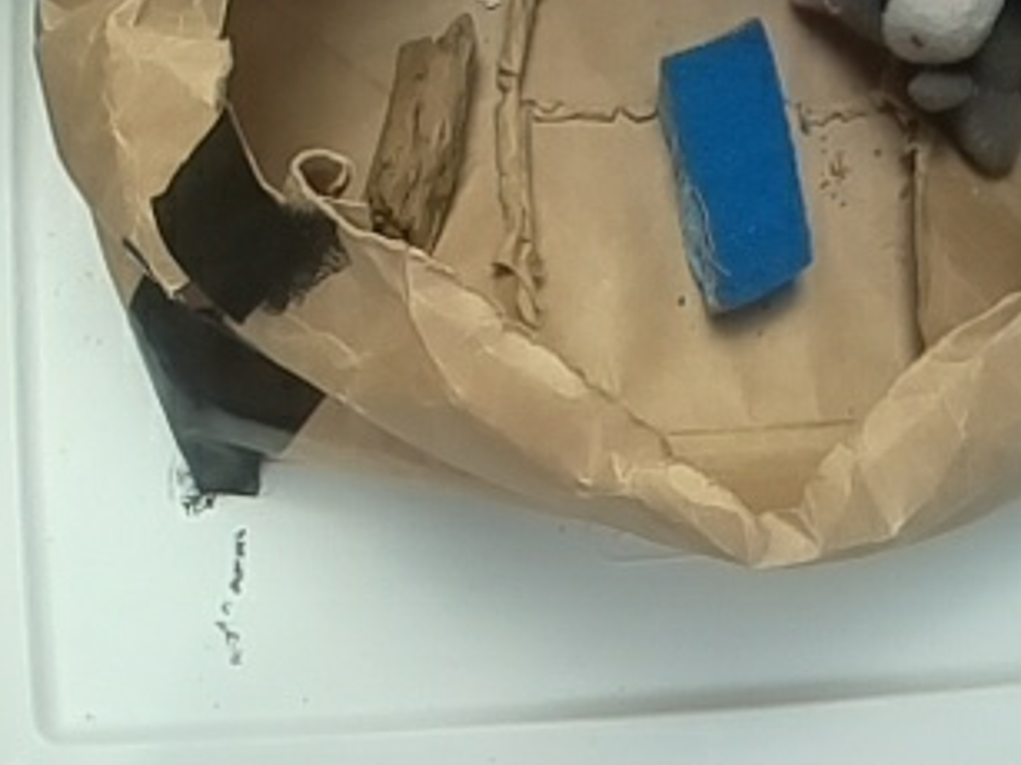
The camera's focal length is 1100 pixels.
Before I do anything, I need to know how wide the blue sponge is. Report lengths in cm. About 3.0 cm
I need the length of the blue sponge. Report lengths in cm. About 6.8 cm
